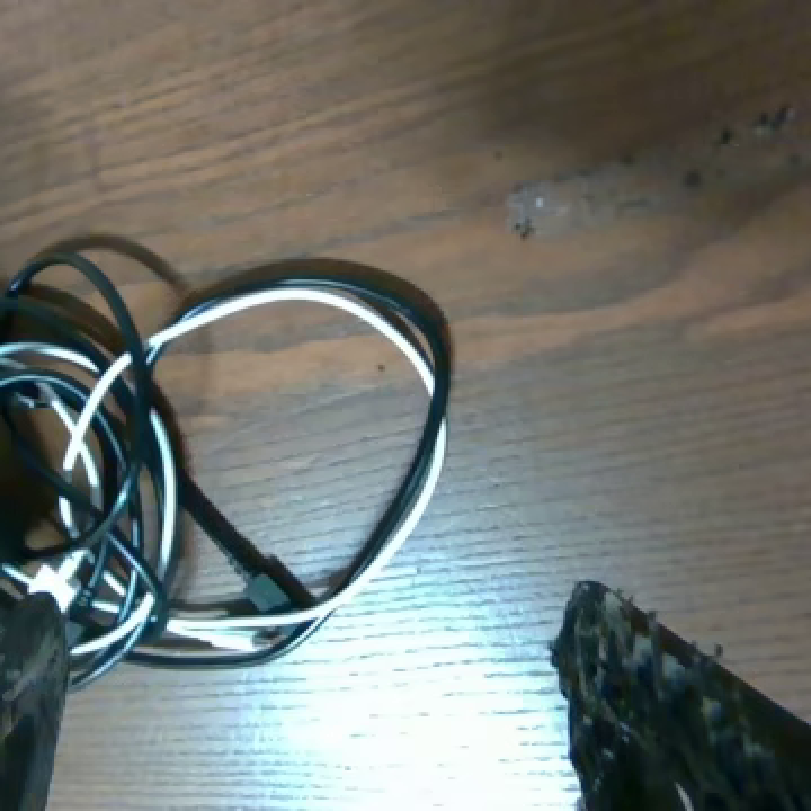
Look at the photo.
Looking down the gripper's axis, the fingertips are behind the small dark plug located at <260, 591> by twelve centimetres.
